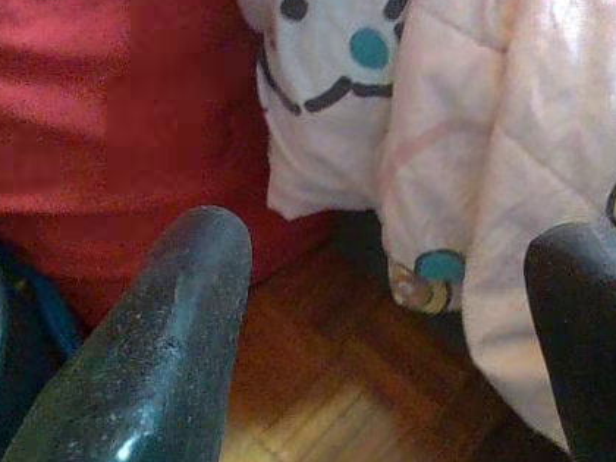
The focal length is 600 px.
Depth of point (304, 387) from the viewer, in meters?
0.63

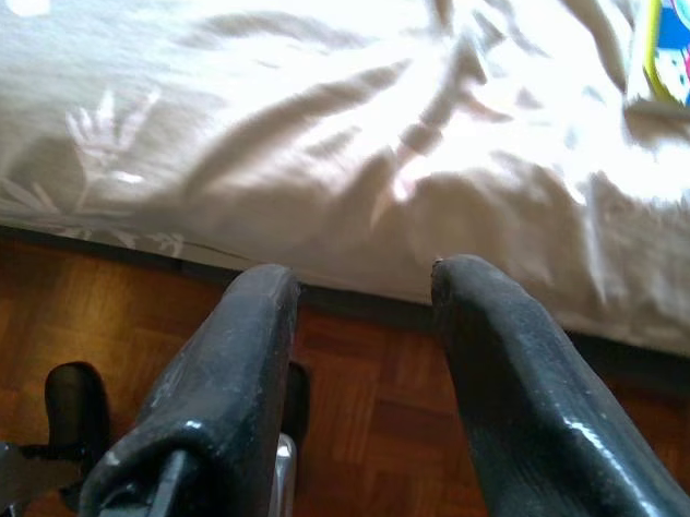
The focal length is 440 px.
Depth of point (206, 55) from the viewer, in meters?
0.28

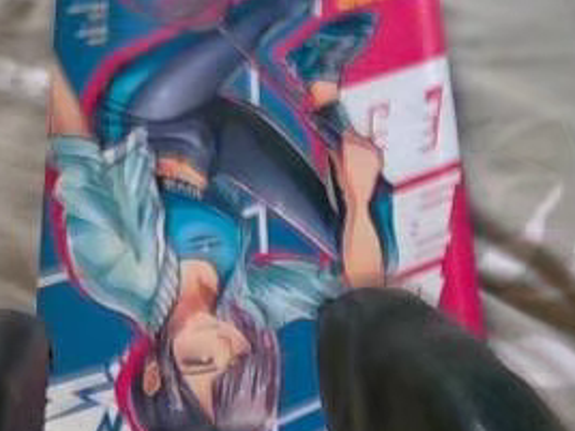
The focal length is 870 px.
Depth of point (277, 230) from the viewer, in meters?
0.31

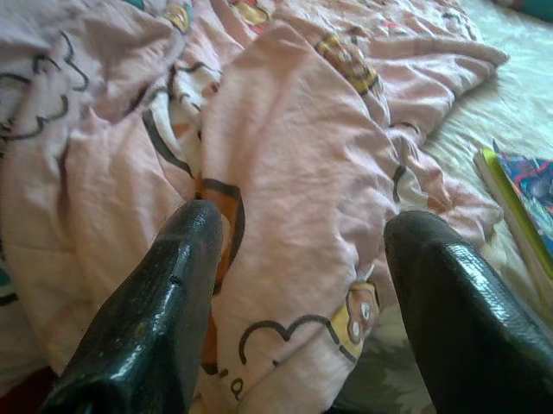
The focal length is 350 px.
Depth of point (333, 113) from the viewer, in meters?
0.31

